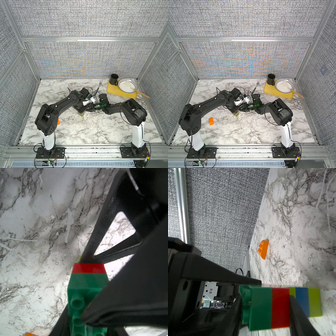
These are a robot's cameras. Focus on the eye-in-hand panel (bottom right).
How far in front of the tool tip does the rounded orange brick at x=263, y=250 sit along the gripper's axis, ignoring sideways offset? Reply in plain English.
Along the tool axis, the rounded orange brick at x=263, y=250 sits beyond the tool tip by 21.9 cm.

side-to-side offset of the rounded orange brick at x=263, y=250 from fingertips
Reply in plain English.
The horizontal offset in the image from the tool tip to the rounded orange brick at x=263, y=250 is 0.3 cm to the left.

